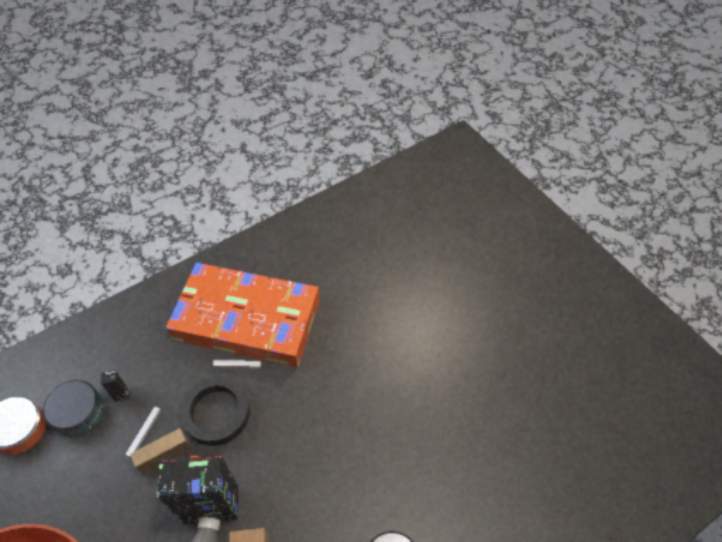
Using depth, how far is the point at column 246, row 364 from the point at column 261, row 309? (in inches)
4

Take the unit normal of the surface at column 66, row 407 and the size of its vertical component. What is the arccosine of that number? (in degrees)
0

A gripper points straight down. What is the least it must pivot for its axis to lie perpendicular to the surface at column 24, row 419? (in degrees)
0

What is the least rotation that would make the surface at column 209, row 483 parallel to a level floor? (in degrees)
1

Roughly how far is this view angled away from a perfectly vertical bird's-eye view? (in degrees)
34

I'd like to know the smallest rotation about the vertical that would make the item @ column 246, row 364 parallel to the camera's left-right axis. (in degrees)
1

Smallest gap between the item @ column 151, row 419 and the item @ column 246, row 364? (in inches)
4

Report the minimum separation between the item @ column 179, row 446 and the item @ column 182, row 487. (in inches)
2

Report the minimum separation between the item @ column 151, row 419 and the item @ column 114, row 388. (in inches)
2

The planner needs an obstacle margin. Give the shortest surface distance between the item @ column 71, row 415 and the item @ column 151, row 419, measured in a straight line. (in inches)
3

